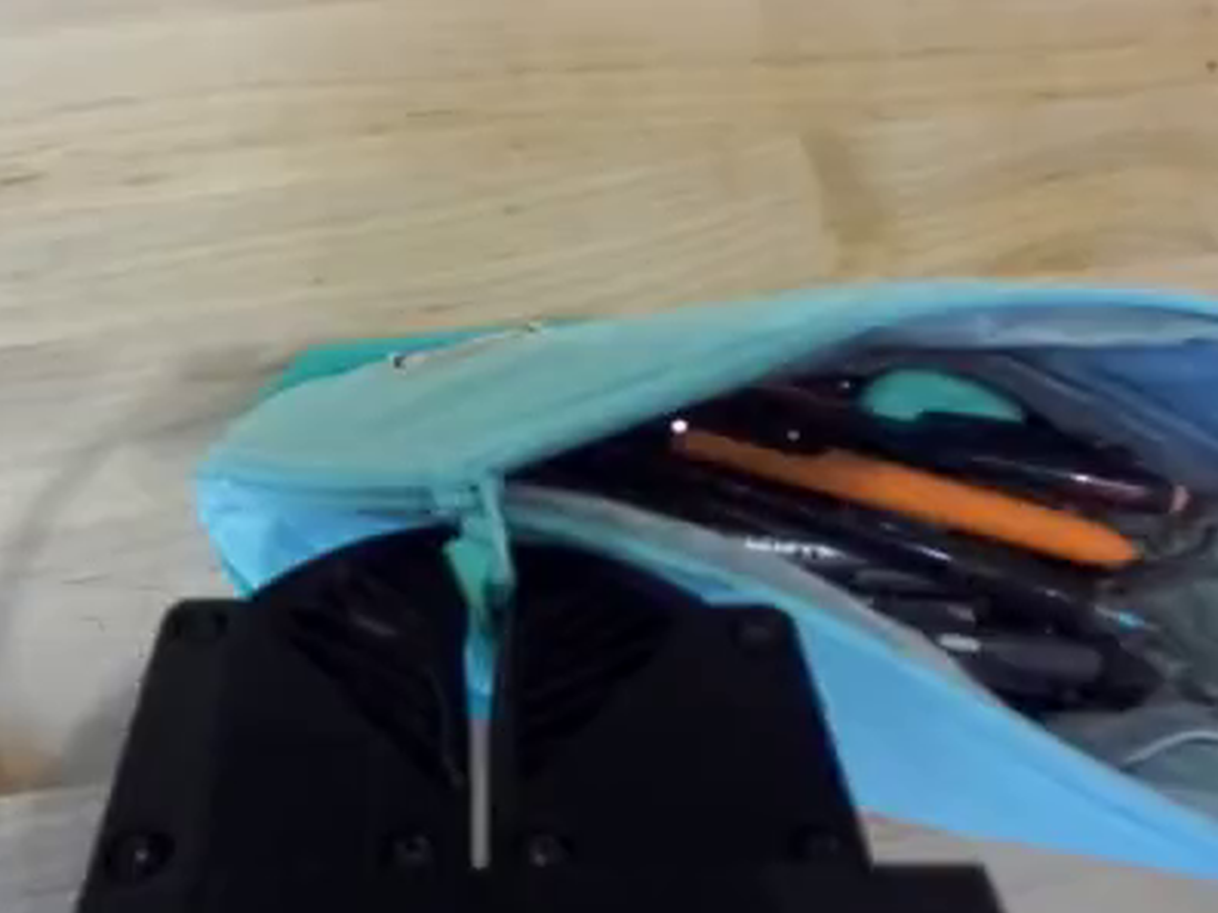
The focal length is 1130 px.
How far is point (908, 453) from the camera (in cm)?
25.0
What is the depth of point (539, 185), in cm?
28.4
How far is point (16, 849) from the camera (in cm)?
26.1
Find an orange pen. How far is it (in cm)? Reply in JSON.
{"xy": [902, 496], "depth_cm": 24.7}
